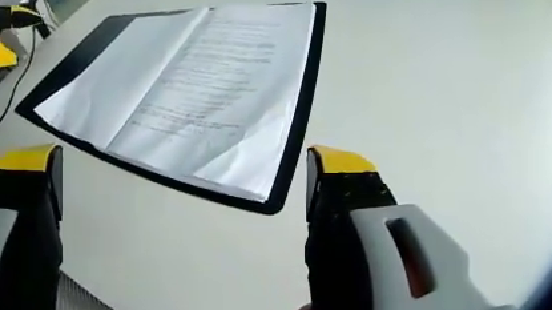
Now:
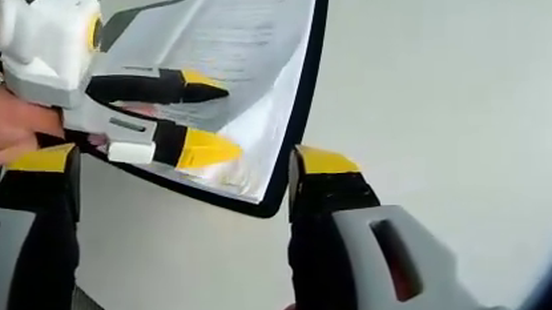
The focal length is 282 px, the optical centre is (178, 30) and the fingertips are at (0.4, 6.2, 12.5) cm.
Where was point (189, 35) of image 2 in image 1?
[191, 47]
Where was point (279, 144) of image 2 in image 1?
[282, 150]
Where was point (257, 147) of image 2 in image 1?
[260, 152]
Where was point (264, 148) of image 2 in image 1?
[267, 153]
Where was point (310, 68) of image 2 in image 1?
[307, 87]
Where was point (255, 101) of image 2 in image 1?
[258, 110]
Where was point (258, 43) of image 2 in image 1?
[260, 60]
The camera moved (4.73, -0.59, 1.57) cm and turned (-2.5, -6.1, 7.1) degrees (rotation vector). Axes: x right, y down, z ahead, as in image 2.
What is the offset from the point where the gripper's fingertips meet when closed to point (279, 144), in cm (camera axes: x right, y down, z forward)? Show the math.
Same point in image 1: (282, 150)
Lens distortion: too large to triangulate
Depth ≈ 19.6 cm
Right of the camera ≈ 7.9 cm
Down from the camera ≈ 8.9 cm
From the fingertips = (right, down, depth) − fingertips = (7.9, 8.9, 19.6) − (0.4, 6.2, 12.5) = (7.5, 2.7, 7.1) cm
Between the fingers? no
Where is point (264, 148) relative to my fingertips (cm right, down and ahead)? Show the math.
Same point in image 1: (267, 153)
Lens distortion: too large to triangulate
Depth ≈ 19.7 cm
Right of the camera ≈ 6.6 cm
Down from the camera ≈ 9.2 cm
From the fingertips = (right, down, depth) − fingertips = (6.6, 9.2, 19.7) − (0.4, 6.2, 12.5) = (6.2, 3.0, 7.2) cm
Between the fingers? no
